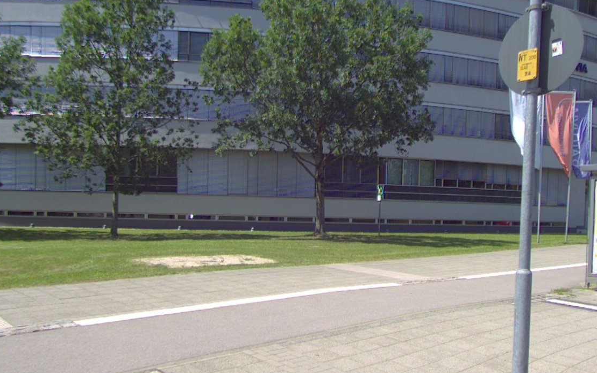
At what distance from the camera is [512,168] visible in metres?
38.0

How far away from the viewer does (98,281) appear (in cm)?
869

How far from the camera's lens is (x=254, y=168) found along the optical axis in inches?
1279

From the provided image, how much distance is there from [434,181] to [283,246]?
21.9m

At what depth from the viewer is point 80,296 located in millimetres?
7479

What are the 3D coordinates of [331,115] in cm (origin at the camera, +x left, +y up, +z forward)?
(-122, 254, 2028)

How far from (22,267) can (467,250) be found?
13467 mm

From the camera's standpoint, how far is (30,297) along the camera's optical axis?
719cm

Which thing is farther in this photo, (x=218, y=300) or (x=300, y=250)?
(x=300, y=250)

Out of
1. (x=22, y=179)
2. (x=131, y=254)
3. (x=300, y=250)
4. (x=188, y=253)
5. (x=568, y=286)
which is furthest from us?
(x=22, y=179)

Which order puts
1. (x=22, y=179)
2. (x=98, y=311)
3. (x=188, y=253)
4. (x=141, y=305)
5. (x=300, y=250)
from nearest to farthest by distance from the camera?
(x=98, y=311), (x=141, y=305), (x=188, y=253), (x=300, y=250), (x=22, y=179)

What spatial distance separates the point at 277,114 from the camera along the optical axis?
1960 centimetres

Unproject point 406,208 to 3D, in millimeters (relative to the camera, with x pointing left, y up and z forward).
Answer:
(-7034, -1421, 34752)

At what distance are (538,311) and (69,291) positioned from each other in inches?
271

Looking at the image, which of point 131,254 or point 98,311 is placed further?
point 131,254

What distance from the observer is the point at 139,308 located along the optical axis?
684 cm

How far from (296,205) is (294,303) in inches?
994

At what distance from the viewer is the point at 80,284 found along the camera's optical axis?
27.7 feet

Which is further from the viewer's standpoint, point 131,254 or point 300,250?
point 300,250

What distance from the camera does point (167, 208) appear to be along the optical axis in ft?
104

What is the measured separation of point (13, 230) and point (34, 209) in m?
5.99

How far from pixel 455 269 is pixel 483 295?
361cm

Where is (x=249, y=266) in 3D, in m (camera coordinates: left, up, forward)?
(1.06, -1.67, 11.47)
